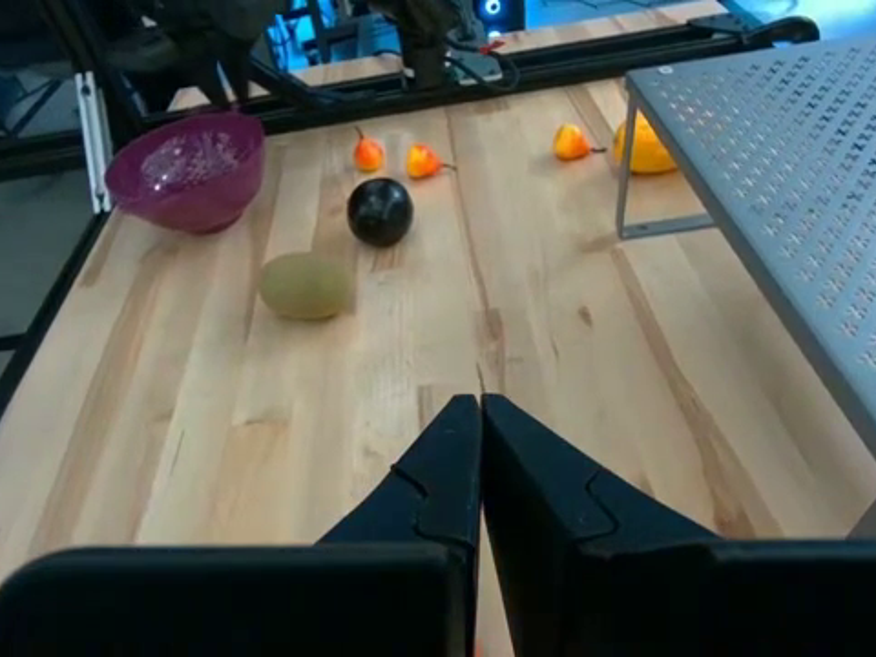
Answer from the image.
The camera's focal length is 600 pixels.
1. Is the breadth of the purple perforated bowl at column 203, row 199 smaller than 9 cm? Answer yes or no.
No
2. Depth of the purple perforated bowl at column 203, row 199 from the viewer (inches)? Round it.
21 in
